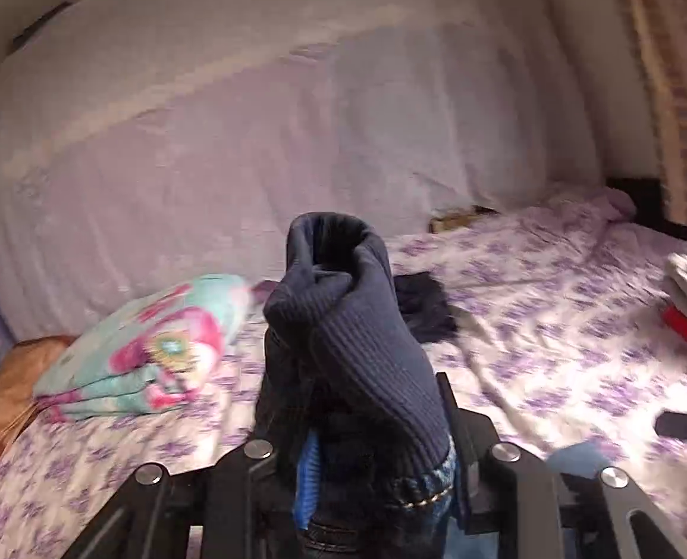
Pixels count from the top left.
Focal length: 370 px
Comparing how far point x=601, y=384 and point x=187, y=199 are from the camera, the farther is point x=187, y=199.
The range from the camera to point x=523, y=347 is 43.4 centimetres.
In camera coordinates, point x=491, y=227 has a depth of 78.1 centimetres.
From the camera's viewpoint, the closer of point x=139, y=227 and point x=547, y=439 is point x=547, y=439.
